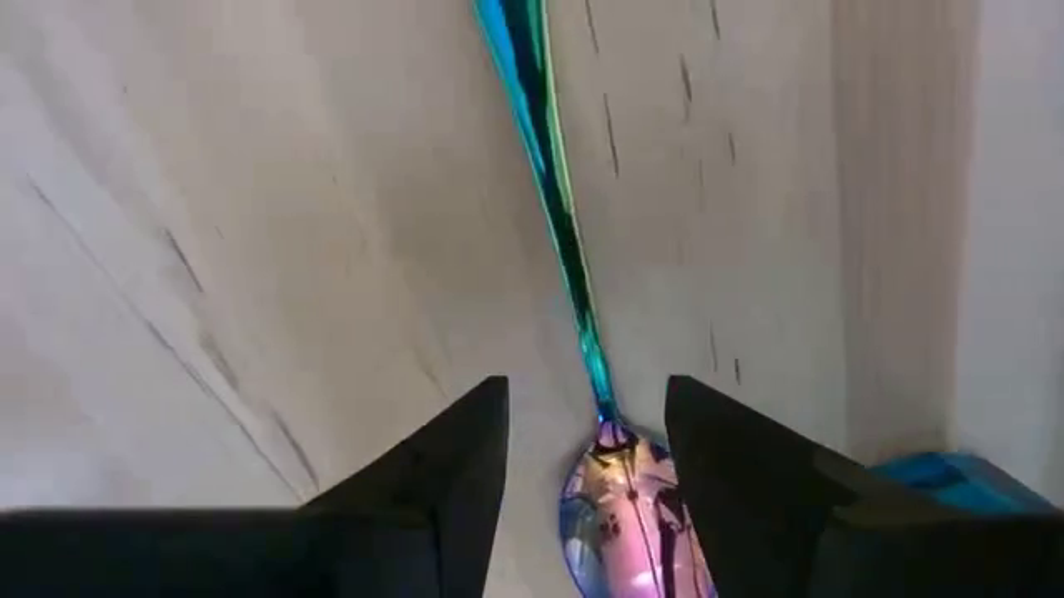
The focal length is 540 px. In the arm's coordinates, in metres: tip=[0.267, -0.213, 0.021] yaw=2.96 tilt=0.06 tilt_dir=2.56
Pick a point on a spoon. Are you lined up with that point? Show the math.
Spoon: pixel (564, 249)
Where the gripper would land: (572, 340)
Offset right in the picture: about -0.002 m
Offset up in the picture: about 0.023 m
Picture right, in the arm's axes = (cos(yaw), sin(yaw)) = (cos(2.96), sin(2.96)) = (-0.984, 0.181)
Picture up, in the arm's axes = (-sin(yaw), cos(yaw)) = (-0.181, -0.984)
Move = offset right * picture right + offset up * picture up = -0.002 * (-0.984, 0.181) + 0.023 * (-0.181, -0.984) = (-0.002, -0.023) m
New position = tip + move = (0.267, -0.213) + (-0.002, -0.023) = (0.265, -0.236) m
Length of the move = sqrt((-0.002)^2 + (-0.023)^2) = 0.023 m
Lined up (within 0.02 m)? 0.023 >= 0.02, so no
